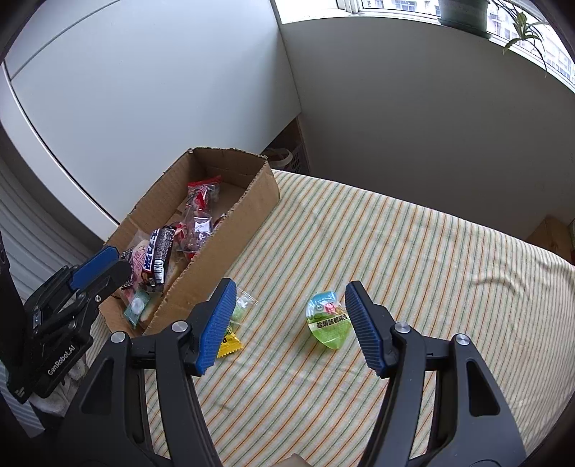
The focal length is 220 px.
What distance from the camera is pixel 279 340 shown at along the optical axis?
0.608ft

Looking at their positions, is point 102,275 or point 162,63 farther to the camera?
point 162,63

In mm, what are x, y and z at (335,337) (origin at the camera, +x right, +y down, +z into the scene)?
(39, 93, 165)

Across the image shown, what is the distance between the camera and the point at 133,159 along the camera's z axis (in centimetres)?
30.0

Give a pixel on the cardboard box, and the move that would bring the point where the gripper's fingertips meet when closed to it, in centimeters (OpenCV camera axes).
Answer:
(215, 259), offset (-7.3, -0.5, 7.9)

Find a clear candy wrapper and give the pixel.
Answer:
(244, 304)

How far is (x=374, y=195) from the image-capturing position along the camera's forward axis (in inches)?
9.81

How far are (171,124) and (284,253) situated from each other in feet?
1.060

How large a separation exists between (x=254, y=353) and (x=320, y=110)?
679 mm

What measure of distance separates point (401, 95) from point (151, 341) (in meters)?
0.650

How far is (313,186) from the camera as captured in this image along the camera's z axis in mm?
278

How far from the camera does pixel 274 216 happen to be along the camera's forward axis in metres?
0.270

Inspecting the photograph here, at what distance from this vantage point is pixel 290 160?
2.403 ft

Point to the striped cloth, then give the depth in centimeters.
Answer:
[395,251], 20.5 centimeters

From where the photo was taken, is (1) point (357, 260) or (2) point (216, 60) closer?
(1) point (357, 260)

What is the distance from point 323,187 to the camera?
0.901 ft

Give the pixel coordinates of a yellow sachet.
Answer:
(228, 342)

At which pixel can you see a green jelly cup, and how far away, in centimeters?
[328, 319], 16.9 centimeters

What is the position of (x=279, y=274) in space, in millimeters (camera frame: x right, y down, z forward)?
(-10, 49, 223)

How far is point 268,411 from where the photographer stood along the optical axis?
0.473 ft

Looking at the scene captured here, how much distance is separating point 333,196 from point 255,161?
0.103 m

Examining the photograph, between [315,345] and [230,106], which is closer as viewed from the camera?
[315,345]
